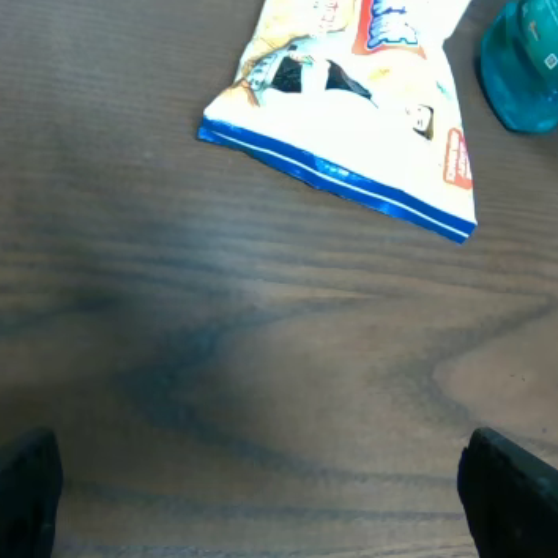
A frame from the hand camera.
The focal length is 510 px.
required lateral move for the teal bottle seen at (538,62):
Right.
the teal bottle seen at (538,62) offset from the gripper tips along pointing direction:
225 mm.
